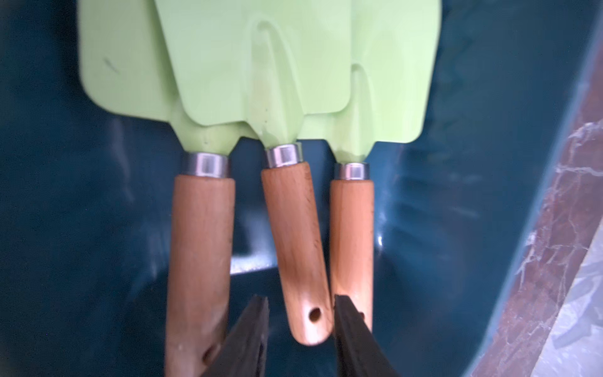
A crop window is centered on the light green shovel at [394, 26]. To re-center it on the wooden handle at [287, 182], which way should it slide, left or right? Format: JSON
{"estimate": "left"}
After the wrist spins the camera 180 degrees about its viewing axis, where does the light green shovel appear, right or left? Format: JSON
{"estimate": "left"}
